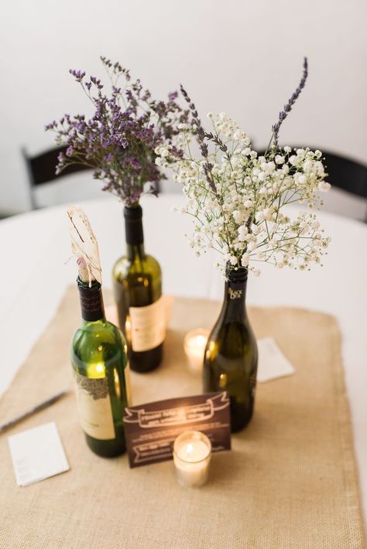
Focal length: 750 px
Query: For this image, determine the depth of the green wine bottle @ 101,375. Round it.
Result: Close to 3 feet.
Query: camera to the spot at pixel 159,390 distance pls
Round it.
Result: It's about 4 feet away.
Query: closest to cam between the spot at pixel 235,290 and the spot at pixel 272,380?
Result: It looks like the spot at pixel 235,290 is nearer.
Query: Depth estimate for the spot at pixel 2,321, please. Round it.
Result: Its depth is about 5 feet.
